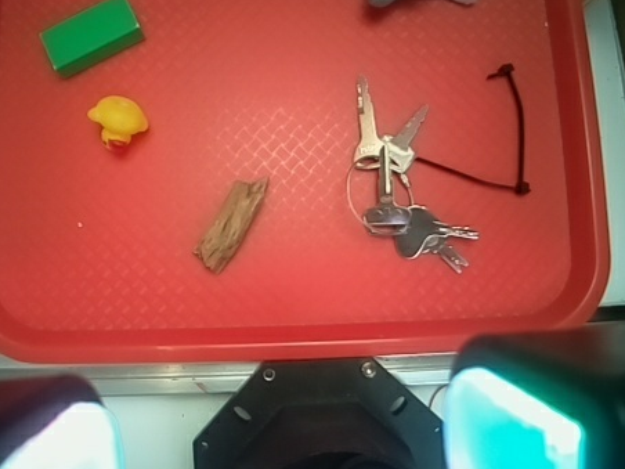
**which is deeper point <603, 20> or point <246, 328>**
Point <603, 20> sits farther back.

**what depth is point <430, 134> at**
Roughly 299 mm from the viewpoint.

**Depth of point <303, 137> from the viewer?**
Somewhere near 293 mm.

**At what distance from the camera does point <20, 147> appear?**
That's 278 mm.

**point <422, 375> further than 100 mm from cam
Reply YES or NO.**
YES

